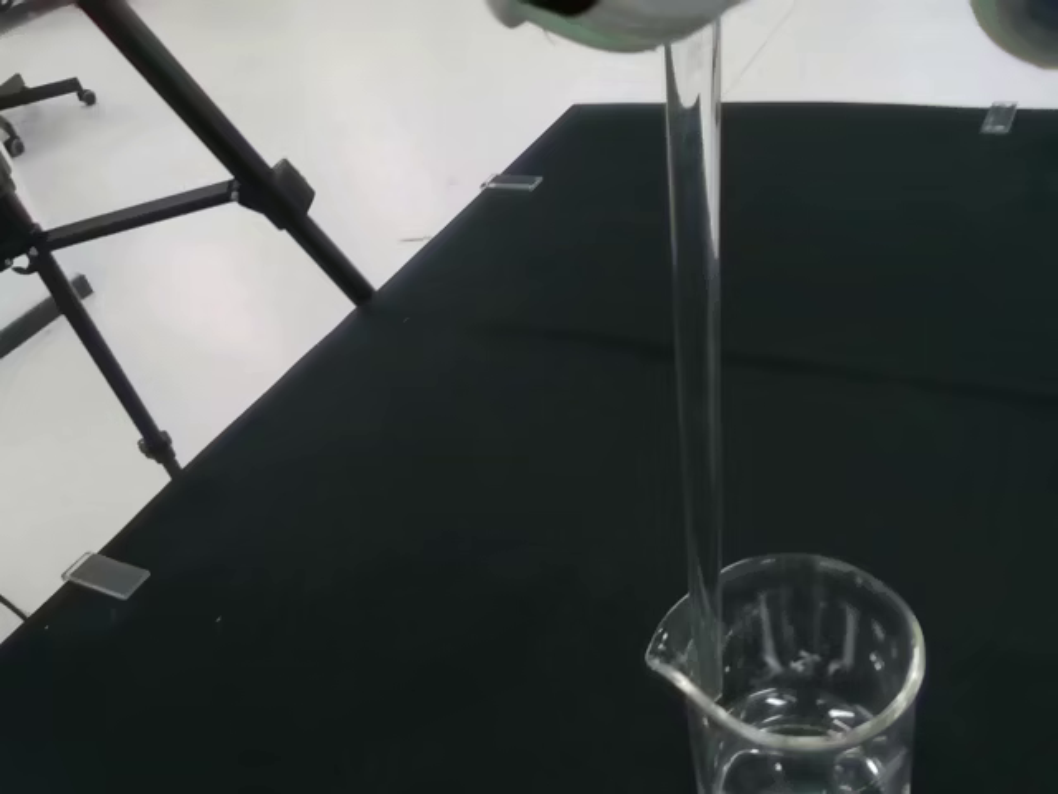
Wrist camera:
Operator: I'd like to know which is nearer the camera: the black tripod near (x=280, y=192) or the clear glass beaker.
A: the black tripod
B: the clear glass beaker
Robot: B
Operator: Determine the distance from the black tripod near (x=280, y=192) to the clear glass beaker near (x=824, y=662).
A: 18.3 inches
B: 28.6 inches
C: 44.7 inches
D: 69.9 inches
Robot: A
